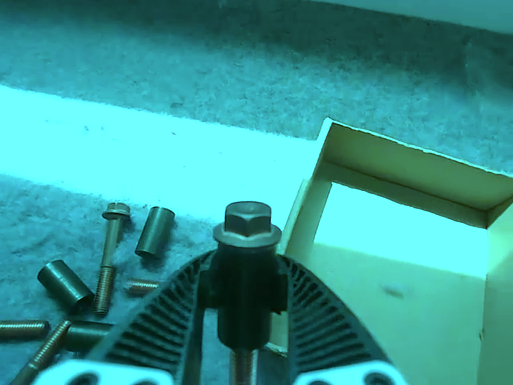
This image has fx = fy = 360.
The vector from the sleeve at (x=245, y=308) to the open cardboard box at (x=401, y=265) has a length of 0.186 meters.
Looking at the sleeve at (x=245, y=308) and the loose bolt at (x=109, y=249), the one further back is the loose bolt.
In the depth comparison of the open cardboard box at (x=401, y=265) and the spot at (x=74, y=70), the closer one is the open cardboard box at (x=401, y=265).
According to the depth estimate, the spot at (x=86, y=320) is 0.232 meters from the camera.
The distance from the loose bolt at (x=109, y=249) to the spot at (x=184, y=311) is 0.175 meters.
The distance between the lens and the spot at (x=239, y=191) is 0.281 meters.
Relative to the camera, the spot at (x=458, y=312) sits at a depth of 0.247 meters.
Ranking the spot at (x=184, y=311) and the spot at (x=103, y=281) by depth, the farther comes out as the spot at (x=103, y=281).
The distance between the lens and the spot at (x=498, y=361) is 0.216 meters.
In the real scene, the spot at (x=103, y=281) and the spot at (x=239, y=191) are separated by 0.113 meters, point to point.
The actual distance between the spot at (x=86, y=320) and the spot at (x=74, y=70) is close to 0.223 meters.
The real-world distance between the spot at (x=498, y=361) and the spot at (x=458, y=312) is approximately 0.038 meters.
